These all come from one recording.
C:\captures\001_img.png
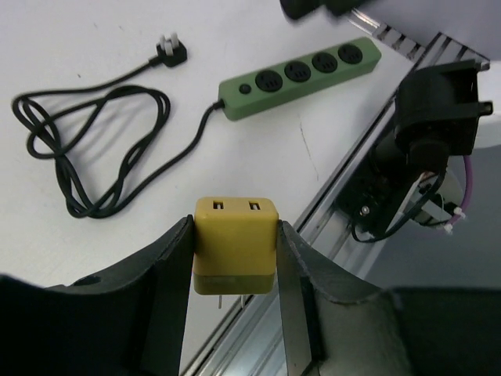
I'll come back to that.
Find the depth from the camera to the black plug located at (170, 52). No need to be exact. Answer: 42 centimetres.
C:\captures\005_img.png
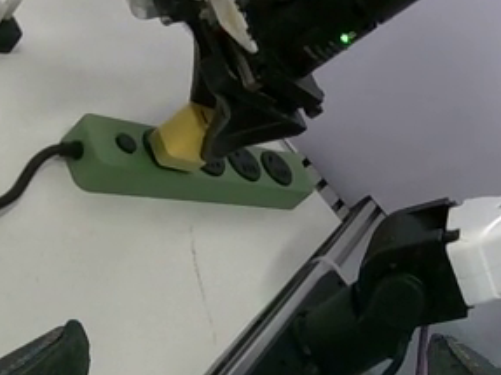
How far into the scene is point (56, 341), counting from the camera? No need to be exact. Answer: 13 centimetres.
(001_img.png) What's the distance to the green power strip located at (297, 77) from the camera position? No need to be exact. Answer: 41 centimetres.
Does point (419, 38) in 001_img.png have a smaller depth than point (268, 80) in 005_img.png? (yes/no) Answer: No.
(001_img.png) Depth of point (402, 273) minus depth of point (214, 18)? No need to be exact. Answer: -12 centimetres.
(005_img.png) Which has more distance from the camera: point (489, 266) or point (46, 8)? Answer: Point (46, 8).
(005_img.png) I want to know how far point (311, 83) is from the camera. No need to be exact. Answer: 44 centimetres.
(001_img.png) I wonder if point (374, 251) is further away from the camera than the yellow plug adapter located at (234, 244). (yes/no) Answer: Yes.
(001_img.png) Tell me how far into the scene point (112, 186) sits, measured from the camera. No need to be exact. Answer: 33 centimetres.
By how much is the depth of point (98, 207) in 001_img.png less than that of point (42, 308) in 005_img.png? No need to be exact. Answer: 7 centimetres.
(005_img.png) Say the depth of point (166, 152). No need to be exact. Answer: 48 centimetres.
